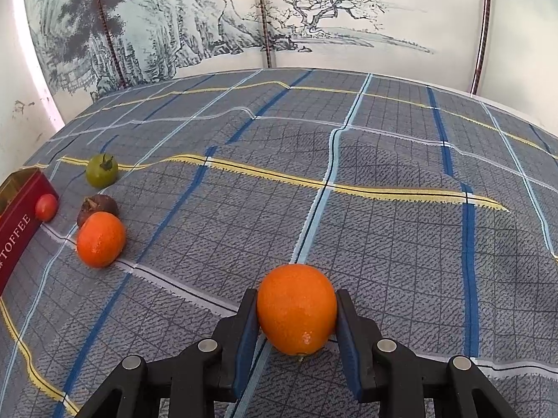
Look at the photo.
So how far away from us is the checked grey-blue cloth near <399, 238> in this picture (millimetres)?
154mm
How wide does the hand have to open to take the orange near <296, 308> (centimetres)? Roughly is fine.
3cm
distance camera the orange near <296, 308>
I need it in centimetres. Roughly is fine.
10cm
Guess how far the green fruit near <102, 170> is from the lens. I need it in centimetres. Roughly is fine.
20cm
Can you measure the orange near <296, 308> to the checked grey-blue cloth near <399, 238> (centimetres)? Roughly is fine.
9cm
